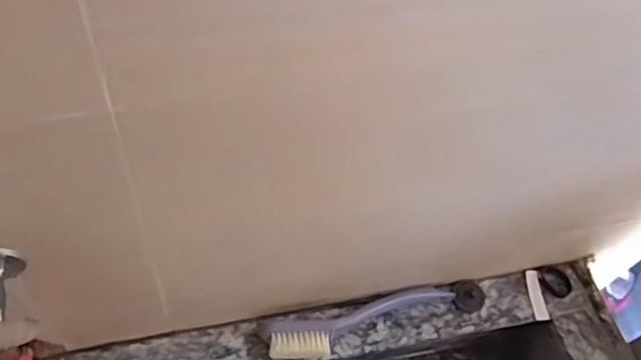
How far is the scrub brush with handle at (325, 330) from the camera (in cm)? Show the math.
Endpoints: (261, 338), (454, 297)
Real size ≈ 21.8 cm
Size in the image = √((454 - 261)² + (338 - 297)²) = 197 px
Focal length ≈ 620 px
Distance = focal length · real size / size in the image = 620 · 21.8 / 197 = 68.6 cm
